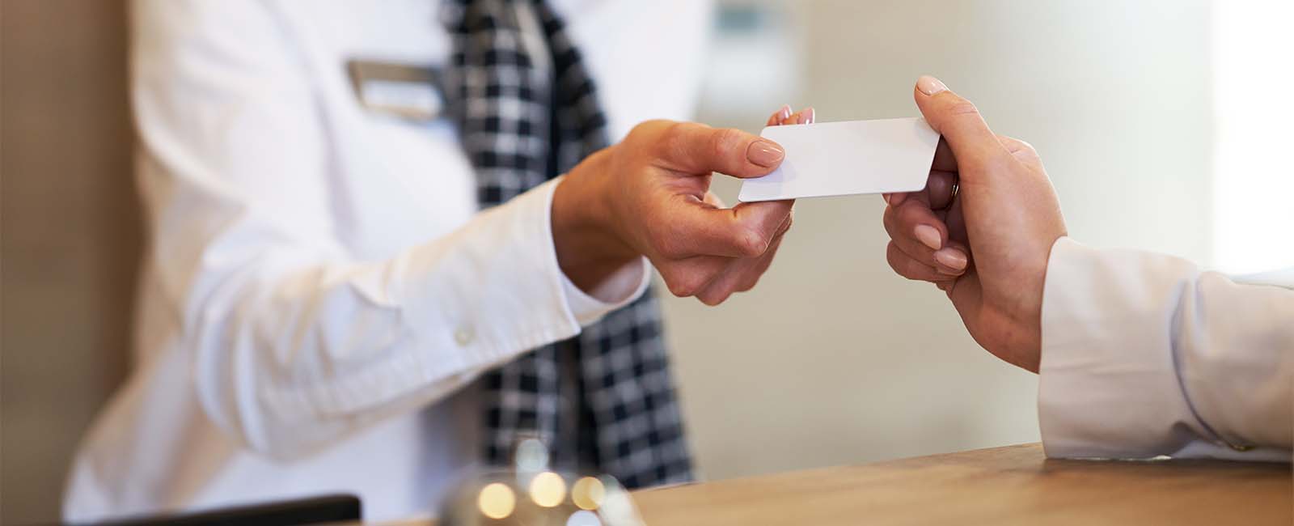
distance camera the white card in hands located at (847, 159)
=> Approx. 528 mm
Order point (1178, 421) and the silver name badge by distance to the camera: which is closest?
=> Point (1178, 421)
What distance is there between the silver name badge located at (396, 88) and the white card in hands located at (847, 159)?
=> Approx. 485 mm
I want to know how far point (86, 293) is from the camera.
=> Approx. 1084 mm
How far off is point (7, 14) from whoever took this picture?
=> Approx. 1045 mm
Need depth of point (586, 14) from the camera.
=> Approx. 1026 mm
